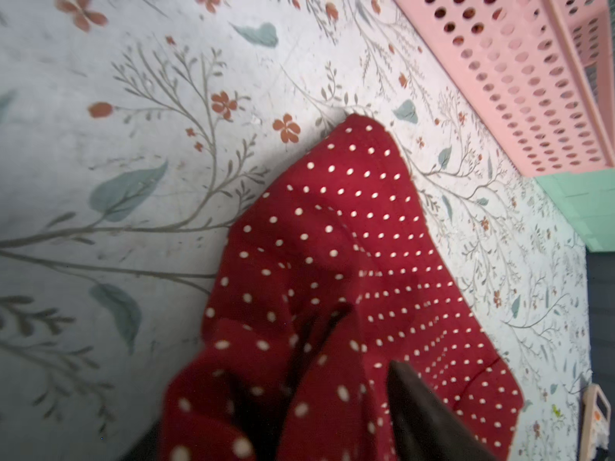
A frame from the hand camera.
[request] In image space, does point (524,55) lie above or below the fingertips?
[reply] above
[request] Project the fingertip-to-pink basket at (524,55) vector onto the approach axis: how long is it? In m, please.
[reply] 0.191 m
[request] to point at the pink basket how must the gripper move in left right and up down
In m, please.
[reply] right 0.185 m, up 0.113 m
